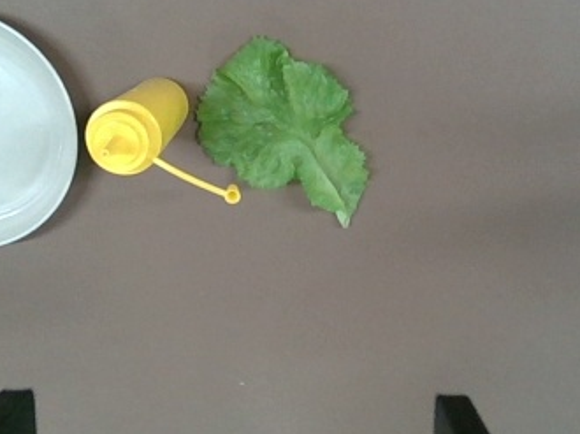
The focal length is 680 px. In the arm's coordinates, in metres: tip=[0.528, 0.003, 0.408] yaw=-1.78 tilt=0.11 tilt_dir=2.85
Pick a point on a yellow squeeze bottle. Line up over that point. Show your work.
Yellow squeeze bottle: pixel (134, 125)
Going straight down, the gripper lands at: (271, 128)
Gap right in the picture ≈ -0.079 m
Gap up in the picture ≈ 0.026 m
Picture right, in the arm's axes = (cos(yaw), sin(yaw)) = (cos(-1.78), sin(-1.78)) = (-0.208, -0.978)
Picture up, in the arm's axes = (-sin(yaw), cos(yaw)) = (0.978, -0.208)
Move = gap right × picture right + gap up × picture up = -0.079 × (-0.208, -0.978) + 0.026 × (0.978, -0.208) = (0.042, 0.072) m
Target = tip + move = (0.528, 0.003) + (0.042, 0.072) = (0.570, 0.075) m
Length of the move = √(0.042² + 0.072²) = 0.083 m
Lined up before the move (within 0.02 m)? 0.083 ≥ 0.02, so no
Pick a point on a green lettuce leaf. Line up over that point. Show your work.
Green lettuce leaf: pixel (271, 111)
Going straight down, the gripper lands at: (271, 128)
Gap right in the picture ≈ 0.000 m
Gap up in the picture ≈ 0.014 m
Picture right, in the arm's axes = (cos(yaw), sin(yaw)) = (cos(-1.78), sin(-1.78)) = (-0.208, -0.978)
Picture up, in the arm's axes = (-sin(yaw), cos(yaw)) = (0.978, -0.208)
Move = gap right × picture right + gap up × picture up = 0.000 × (-0.208, -0.978) + 0.014 × (0.978, -0.208) = (0.014, -0.003) m
Target = tip + move = (0.528, 0.003) + (0.014, -0.003) = (0.542, 0.000) m
Length of the move = √(0.014² + (-0.003)²) = 0.014 m
Lined up before the move (within 0.02 m)? 0.014 < 0.02, so yes
